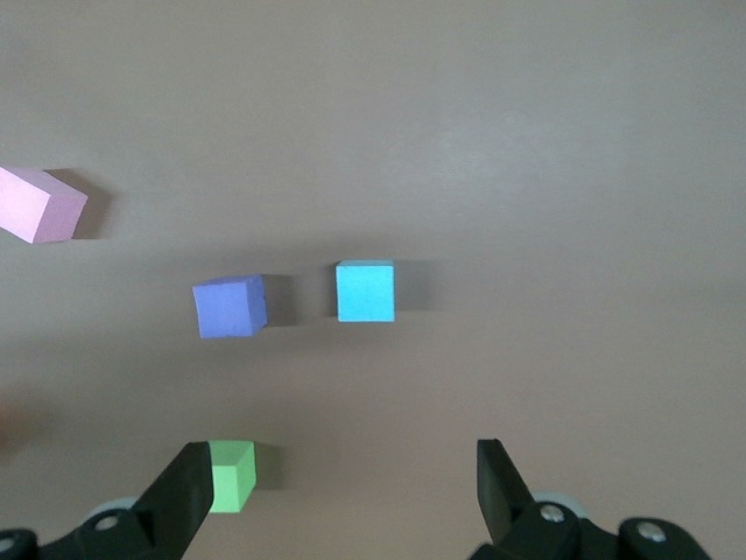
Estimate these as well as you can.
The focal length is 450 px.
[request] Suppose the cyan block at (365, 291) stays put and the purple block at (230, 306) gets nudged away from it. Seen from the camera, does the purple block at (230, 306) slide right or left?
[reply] Left
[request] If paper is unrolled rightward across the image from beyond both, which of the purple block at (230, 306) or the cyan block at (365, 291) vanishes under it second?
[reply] The cyan block
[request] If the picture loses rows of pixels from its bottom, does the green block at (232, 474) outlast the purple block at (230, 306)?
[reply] No
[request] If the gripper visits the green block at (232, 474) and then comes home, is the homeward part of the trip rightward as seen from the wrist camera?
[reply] Yes
